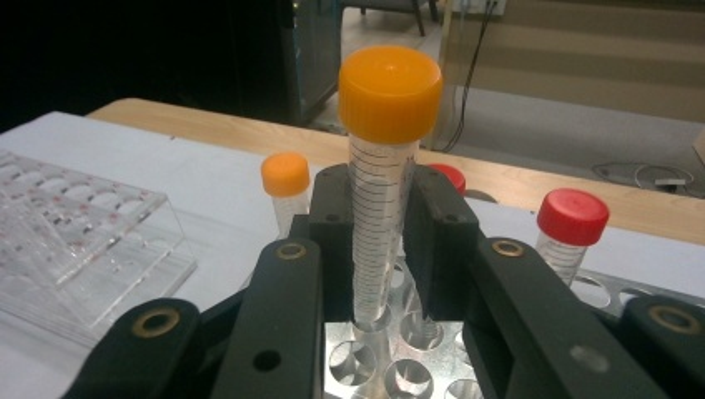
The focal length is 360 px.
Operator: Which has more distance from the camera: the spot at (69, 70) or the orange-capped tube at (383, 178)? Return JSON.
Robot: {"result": "spot at (69, 70)"}
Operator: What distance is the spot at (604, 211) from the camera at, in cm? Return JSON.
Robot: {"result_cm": 12}
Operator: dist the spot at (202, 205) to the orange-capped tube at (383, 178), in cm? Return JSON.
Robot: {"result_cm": 30}
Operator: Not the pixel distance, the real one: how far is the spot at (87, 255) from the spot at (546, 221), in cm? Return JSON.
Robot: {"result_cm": 22}
